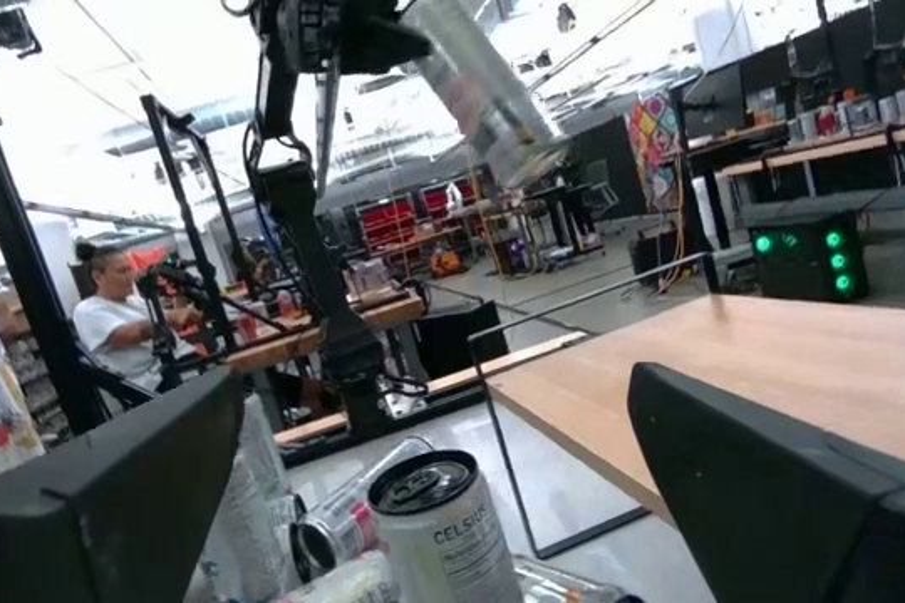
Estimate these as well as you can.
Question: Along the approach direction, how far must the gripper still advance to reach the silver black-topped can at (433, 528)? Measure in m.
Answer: Approx. 0.085 metres.

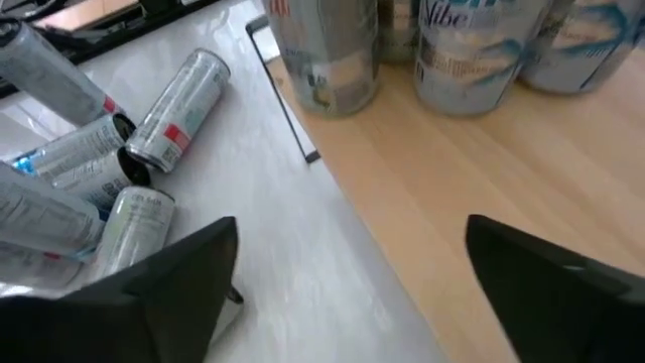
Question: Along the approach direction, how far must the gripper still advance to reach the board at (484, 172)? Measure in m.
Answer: Approx. 0.070 metres.

